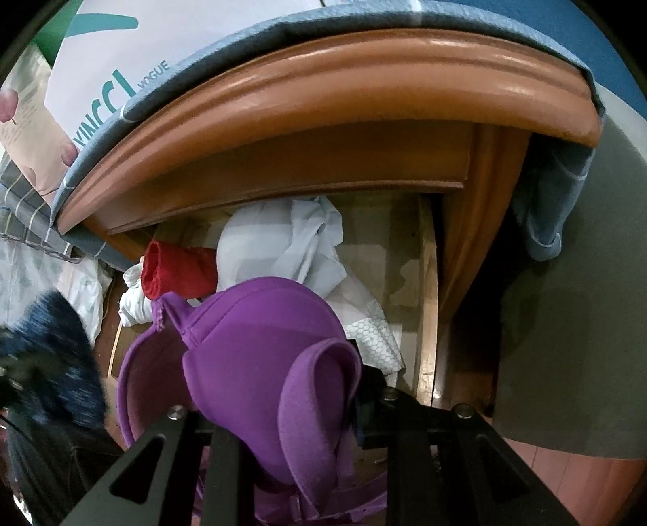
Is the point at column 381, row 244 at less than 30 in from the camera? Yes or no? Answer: Yes.
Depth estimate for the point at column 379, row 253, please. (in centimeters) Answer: Roughly 26.5 cm.
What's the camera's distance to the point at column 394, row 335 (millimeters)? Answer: Roughly 223 mm.
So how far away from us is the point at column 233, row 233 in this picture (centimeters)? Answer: Roughly 21.3 cm.
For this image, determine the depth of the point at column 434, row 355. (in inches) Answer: Roughly 5.7 in.
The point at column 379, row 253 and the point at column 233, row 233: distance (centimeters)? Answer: Roughly 15.4 cm.
